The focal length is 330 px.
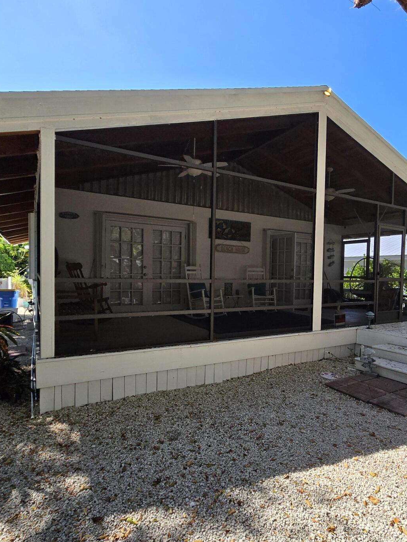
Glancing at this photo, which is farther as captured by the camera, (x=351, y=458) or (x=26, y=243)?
(x=26, y=243)

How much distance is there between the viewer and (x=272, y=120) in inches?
189

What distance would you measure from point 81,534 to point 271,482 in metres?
1.19

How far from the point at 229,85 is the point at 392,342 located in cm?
429

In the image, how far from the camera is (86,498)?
2033 mm

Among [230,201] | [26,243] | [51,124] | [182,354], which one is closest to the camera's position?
[51,124]

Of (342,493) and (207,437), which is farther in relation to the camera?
(207,437)

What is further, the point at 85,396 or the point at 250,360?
the point at 250,360

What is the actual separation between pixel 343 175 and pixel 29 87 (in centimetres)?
545

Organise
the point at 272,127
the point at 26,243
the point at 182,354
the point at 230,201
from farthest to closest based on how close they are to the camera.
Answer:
1. the point at 26,243
2. the point at 230,201
3. the point at 272,127
4. the point at 182,354

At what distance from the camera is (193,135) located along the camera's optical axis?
4.59 m

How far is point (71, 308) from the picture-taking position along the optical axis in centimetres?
649

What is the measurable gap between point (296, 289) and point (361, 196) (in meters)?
3.05

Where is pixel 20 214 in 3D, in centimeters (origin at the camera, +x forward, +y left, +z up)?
(888, 475, 146)

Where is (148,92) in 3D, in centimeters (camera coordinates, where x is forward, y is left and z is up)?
(340, 54, 180)

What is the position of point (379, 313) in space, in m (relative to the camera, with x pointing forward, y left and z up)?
(6.61, -3.71, -0.89)

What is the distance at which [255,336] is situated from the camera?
4.41m

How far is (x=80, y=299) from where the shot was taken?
16.1 ft

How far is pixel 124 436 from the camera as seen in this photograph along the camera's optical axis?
9.17 ft

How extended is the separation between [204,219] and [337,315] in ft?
12.8

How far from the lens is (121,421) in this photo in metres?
3.07

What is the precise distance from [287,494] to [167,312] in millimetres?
2247

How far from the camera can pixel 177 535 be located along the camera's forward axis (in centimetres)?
171
